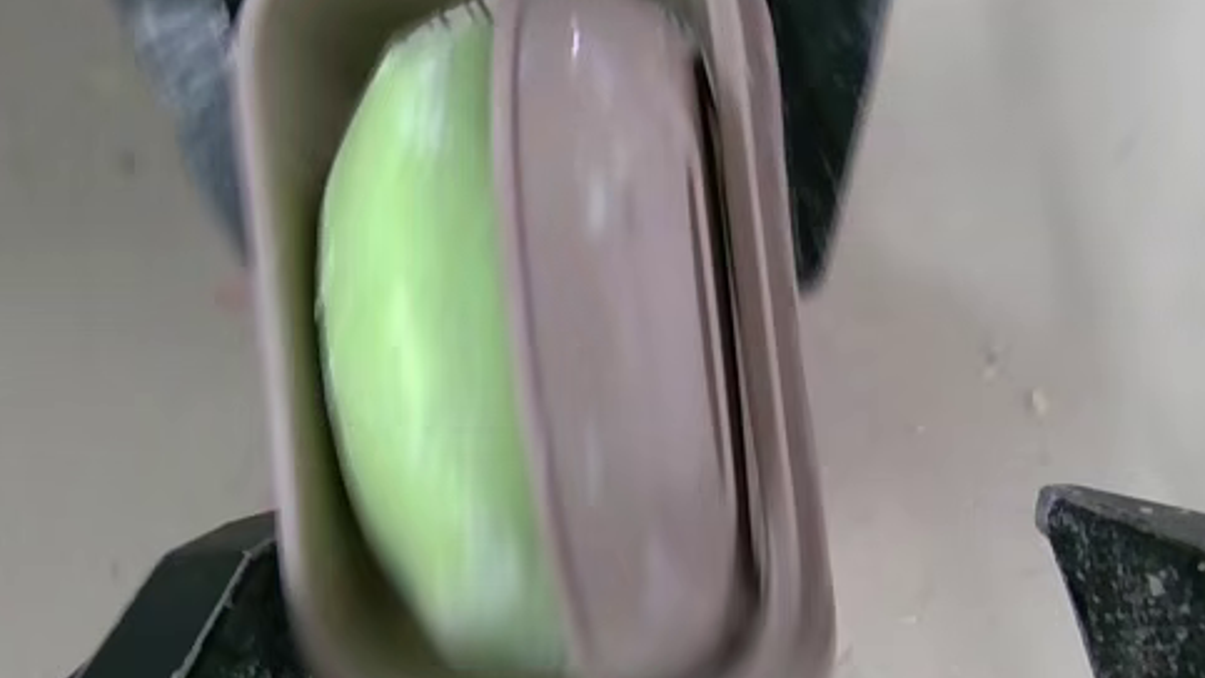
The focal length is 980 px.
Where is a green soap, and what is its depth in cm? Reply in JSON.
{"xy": [417, 352], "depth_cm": 6.4}
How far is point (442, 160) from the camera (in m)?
0.06
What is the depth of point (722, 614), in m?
0.07
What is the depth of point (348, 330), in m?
0.07
